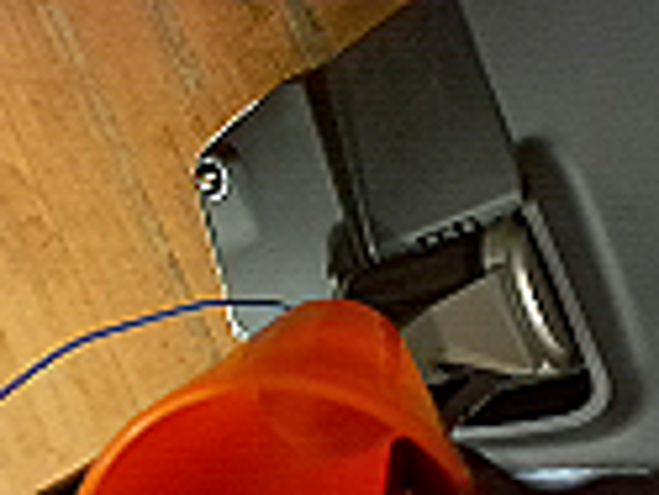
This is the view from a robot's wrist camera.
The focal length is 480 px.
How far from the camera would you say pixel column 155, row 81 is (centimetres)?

104.3 cm

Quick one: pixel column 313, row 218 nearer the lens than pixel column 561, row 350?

no

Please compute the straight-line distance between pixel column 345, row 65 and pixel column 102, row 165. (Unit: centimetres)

88.2 cm

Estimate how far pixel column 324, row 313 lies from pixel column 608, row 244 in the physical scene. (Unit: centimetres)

28.7 cm

